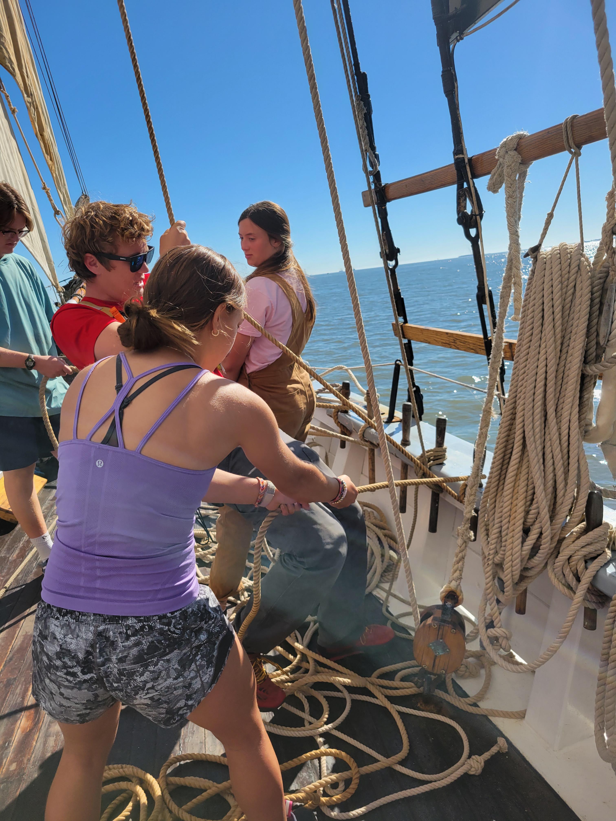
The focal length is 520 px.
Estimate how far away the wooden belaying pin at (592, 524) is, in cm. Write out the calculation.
Opposite edges: (594, 488), (592, 630)
True size ≈ 35.4 cm
Apparent size = √((594 − 592)² + (630 − 488)²) = 142 px
Depth = focal length × true size ÷ apparent size = 520 × 35.4 ÷ 142 = 129.6 cm
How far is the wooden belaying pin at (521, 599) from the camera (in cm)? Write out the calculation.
Opposite edges: (524, 587), (523, 614)
True size ≈ 8.2 cm
Apparent size = √((524 − 523)² + (614 − 587)²) = 27 px
Depth = focal length × true size ÷ apparent size = 520 × 8.2 ÷ 27 = 157.9 cm
